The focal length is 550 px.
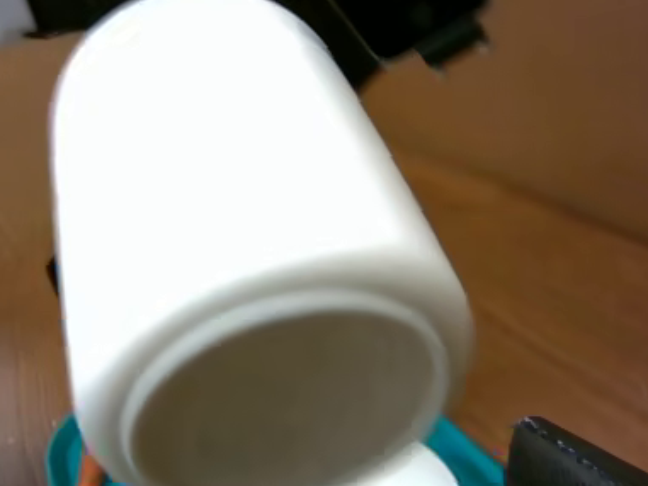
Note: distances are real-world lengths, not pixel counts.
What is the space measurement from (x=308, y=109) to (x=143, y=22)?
3.9cm

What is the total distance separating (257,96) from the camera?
8.5 cm

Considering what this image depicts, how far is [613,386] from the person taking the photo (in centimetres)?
46.0

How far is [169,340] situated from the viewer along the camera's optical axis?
62 millimetres

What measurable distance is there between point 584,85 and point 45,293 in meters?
0.710

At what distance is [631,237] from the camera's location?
588 mm

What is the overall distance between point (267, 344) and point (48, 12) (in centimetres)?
21.5

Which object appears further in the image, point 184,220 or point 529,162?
point 529,162

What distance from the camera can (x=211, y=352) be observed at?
0.209 feet

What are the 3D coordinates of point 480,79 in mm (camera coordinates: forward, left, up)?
(659, -175, 187)

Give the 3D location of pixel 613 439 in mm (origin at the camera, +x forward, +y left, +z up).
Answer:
(424, -203, -140)

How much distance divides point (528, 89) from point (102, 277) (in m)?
0.609

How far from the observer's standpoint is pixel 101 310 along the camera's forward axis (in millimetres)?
67

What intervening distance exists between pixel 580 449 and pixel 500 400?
409 mm

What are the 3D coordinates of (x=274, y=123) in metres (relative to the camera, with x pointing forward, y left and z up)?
(0.081, 0.007, 0.018)

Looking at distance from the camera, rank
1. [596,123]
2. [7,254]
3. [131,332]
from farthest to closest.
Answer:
[7,254] > [596,123] > [131,332]

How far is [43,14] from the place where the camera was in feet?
0.709

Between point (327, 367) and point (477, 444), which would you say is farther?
point (477, 444)

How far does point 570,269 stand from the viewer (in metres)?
0.579

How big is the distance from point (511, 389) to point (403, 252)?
445 mm

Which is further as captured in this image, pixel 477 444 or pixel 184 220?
pixel 477 444

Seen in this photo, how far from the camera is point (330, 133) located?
0.272ft

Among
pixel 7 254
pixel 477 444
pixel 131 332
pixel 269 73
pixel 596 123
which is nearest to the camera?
pixel 131 332
